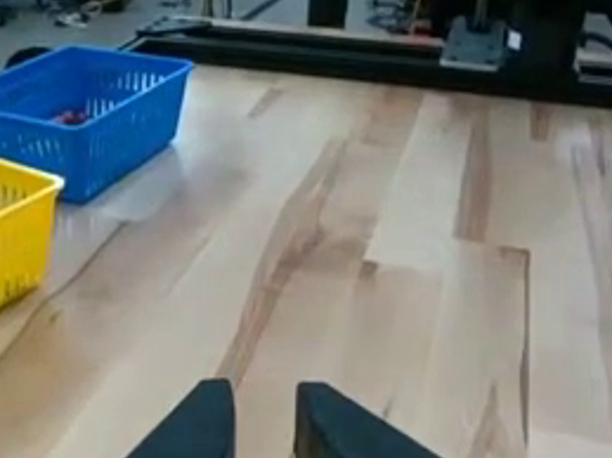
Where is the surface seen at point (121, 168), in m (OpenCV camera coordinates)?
(-0.124, -0.040, 0.502)

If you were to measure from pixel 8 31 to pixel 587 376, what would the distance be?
4140 mm

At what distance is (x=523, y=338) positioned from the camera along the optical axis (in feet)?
1.237

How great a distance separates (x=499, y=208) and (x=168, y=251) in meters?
0.213

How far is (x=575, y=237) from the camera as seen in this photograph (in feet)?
1.563

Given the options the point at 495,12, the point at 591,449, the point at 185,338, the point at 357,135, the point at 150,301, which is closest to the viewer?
the point at 591,449

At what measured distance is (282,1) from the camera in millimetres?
4276

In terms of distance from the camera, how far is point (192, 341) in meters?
0.355

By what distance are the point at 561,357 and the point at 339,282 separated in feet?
0.371

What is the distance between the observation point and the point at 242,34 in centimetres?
78.5

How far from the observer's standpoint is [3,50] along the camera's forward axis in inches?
145.52

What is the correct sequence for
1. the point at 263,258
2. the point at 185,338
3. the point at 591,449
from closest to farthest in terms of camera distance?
the point at 591,449 → the point at 185,338 → the point at 263,258

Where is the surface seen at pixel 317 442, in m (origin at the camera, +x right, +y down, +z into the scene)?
(0.001, 0.025, 0.090)

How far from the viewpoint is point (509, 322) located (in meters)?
0.388

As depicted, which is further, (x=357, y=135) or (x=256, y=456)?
(x=357, y=135)

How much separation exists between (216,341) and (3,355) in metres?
0.099

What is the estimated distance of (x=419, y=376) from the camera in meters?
0.346

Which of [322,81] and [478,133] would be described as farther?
[322,81]

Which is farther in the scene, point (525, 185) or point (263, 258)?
point (525, 185)

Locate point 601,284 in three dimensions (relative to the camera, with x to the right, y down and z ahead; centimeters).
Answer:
(15.4, 3.0, 42.8)

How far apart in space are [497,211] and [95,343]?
0.271 meters

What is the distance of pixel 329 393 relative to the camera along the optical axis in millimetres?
102

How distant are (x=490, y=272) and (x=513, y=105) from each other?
0.292 meters
